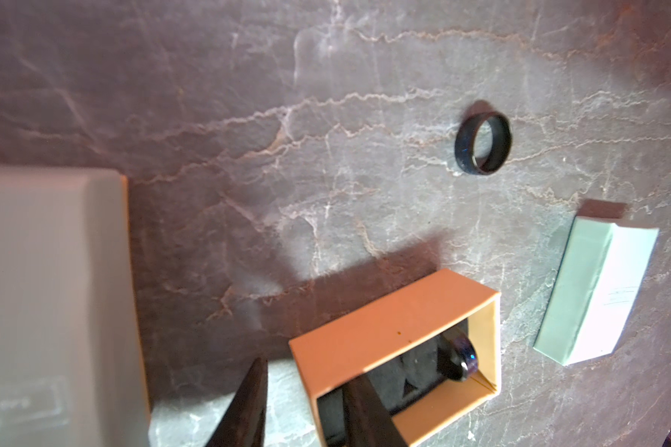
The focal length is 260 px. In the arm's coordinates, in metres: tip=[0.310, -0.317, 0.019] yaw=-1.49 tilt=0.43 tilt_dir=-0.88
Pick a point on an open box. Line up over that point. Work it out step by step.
Open box: pixel (396, 315)
Where the gripper would land: (305, 369)
Gap right in the picture ≈ 0.034 m
Gap up in the picture ≈ 0.017 m
Picture right, in the arm's axes = (cos(yaw), sin(yaw)) = (cos(-1.49), sin(-1.49)) = (0.081, -0.997)
Picture up, in the arm's axes = (-sin(yaw), cos(yaw)) = (0.997, 0.081)
Move = gap right * picture right + gap up * picture up = 0.034 * (0.081, -0.997) + 0.017 * (0.997, 0.081) = (0.020, -0.033) m
Target = tip + move = (0.310, -0.317) + (0.020, -0.033) = (0.330, -0.350) m
Distance to move = sqrt(0.020^2 + (-0.033)^2) = 0.039 m
Lined up already (within 0.02 m)? 0.039 >= 0.02, so no
